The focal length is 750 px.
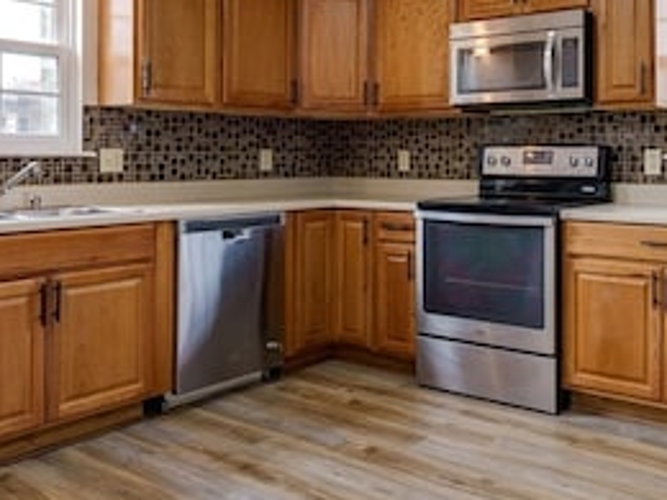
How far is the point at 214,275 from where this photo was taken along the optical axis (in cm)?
367

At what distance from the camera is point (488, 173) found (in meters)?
4.04

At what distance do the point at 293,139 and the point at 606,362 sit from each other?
8.01 ft

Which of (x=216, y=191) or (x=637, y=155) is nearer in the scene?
(x=637, y=155)

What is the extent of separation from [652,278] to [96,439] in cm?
235

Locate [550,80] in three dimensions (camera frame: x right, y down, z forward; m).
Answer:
(1.04, -0.81, 3.42)

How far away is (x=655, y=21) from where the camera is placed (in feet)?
10.2

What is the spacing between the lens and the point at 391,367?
4178mm

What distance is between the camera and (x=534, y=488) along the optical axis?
103 inches

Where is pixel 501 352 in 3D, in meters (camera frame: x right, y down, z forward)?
(0.79, 0.47, 3.48)

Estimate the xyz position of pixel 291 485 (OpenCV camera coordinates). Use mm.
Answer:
(-117, 795, 2777)

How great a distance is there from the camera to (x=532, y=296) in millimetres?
3357

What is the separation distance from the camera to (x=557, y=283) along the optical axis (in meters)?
3.28

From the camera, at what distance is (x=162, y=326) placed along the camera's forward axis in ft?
11.6

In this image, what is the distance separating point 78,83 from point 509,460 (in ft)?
8.48

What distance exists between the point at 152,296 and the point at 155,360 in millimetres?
277

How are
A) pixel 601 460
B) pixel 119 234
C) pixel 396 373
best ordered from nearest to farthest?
1. pixel 601 460
2. pixel 119 234
3. pixel 396 373

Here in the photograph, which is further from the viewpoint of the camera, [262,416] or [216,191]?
[216,191]

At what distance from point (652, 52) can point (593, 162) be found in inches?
26.7

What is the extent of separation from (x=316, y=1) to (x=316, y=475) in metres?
2.62

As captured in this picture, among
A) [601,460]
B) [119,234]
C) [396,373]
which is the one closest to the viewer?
[601,460]

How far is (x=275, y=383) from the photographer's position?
13.1 ft

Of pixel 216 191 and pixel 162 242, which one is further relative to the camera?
pixel 216 191
